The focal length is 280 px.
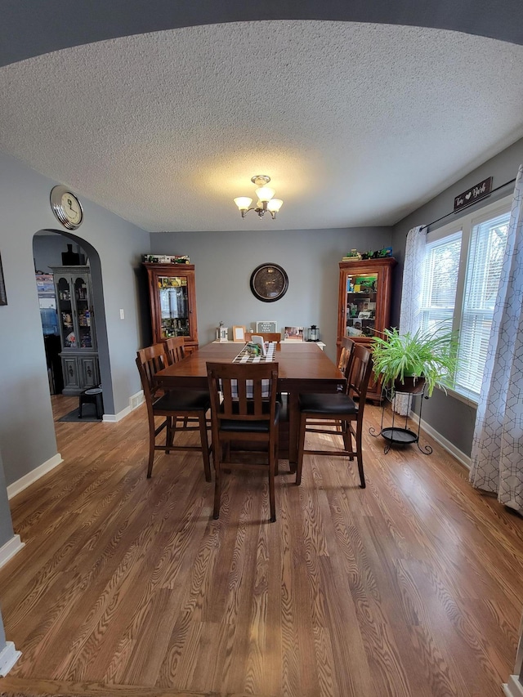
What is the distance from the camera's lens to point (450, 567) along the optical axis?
1.43 metres

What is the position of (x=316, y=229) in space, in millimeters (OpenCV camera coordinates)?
(808, -1747, 4066)

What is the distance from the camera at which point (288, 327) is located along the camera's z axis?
14.2 feet

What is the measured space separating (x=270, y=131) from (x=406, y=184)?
1.52 m

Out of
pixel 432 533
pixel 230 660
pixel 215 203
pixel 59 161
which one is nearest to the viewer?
pixel 230 660

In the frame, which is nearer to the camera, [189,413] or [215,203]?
[189,413]

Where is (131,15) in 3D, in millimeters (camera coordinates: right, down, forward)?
(-377, -968, 808)

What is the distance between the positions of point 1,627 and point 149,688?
0.59 metres

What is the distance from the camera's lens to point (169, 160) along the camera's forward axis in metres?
2.08

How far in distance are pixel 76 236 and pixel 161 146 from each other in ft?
4.74

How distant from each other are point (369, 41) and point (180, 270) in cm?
323

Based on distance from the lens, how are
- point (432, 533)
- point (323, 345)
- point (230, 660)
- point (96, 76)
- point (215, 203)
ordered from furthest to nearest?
point (323, 345)
point (215, 203)
point (432, 533)
point (96, 76)
point (230, 660)

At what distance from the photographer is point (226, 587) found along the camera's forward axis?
133 centimetres

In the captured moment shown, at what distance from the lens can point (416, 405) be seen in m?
3.29

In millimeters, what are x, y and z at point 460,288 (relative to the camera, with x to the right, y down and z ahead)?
(1753, -533, 2447)

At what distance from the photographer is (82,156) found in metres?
2.01

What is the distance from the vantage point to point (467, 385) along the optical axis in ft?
7.90

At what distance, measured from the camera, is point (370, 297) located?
3799 mm

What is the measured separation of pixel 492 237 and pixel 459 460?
184 centimetres

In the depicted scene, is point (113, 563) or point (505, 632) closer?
point (505, 632)

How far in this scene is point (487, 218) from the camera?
2.14 meters

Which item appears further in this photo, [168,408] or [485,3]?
[168,408]

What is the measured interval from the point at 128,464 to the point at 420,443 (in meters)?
2.74
